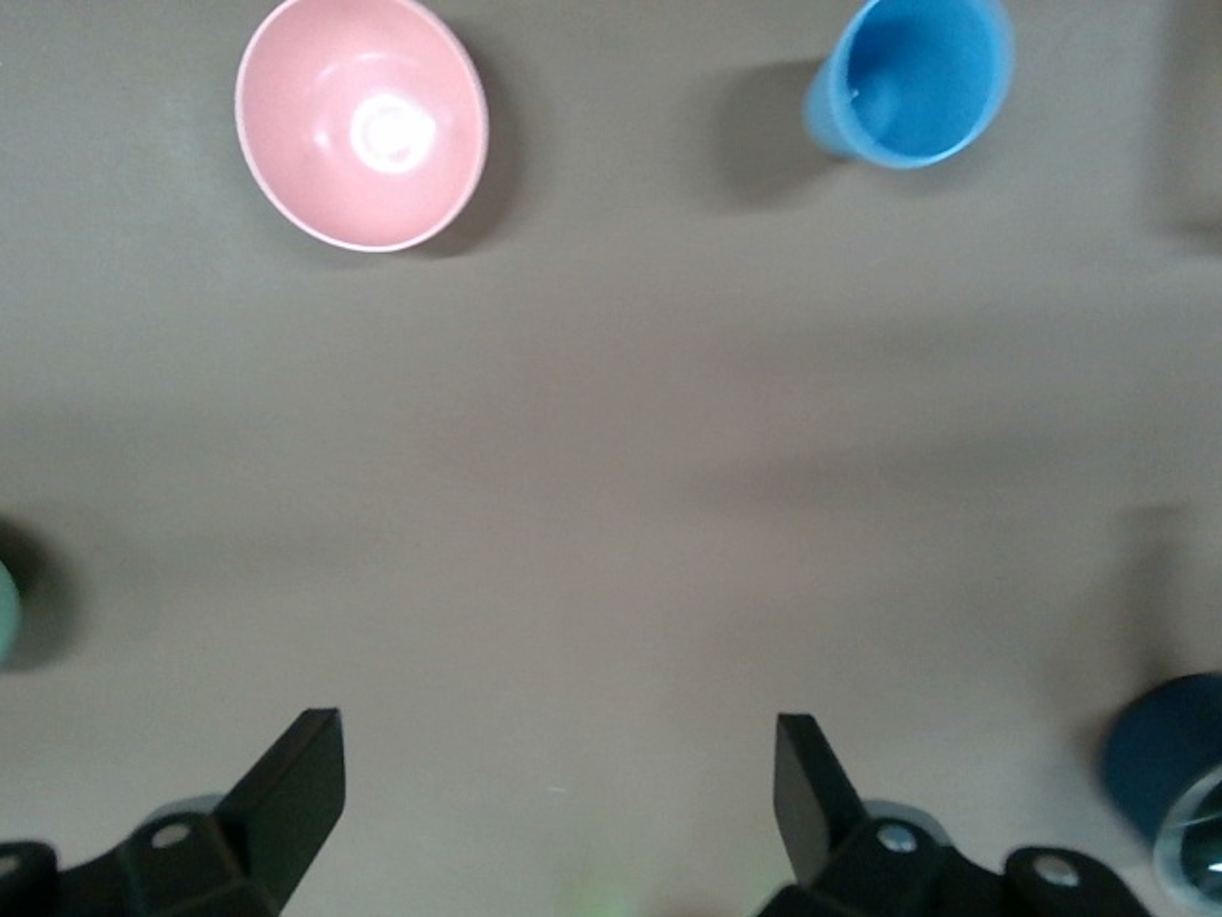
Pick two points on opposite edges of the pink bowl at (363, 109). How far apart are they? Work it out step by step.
Real span ≈ 14.1 cm
Opposite edges: (237, 126), (487, 126)
Apparent span = 487 - 237 = 250 px
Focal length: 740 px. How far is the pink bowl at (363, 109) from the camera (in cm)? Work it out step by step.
Distance = focal length · real span / apparent span = 740 · 14.1 / 250 = 41.7 cm
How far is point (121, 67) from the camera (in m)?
0.446
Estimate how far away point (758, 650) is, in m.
0.576
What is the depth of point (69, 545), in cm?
53.8
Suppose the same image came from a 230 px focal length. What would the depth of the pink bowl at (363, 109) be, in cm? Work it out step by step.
Distance = focal length · real span / apparent span = 230 · 14.1 / 250 = 13.0 cm
